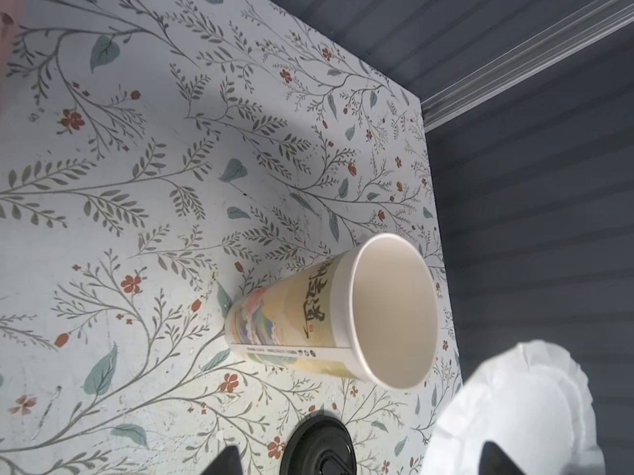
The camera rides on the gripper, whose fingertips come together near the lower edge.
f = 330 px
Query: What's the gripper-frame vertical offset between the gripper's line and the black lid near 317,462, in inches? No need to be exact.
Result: down: 8
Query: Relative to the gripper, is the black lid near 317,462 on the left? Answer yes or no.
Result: yes
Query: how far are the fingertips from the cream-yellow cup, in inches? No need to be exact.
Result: 3
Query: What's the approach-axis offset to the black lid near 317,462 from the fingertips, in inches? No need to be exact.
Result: 5
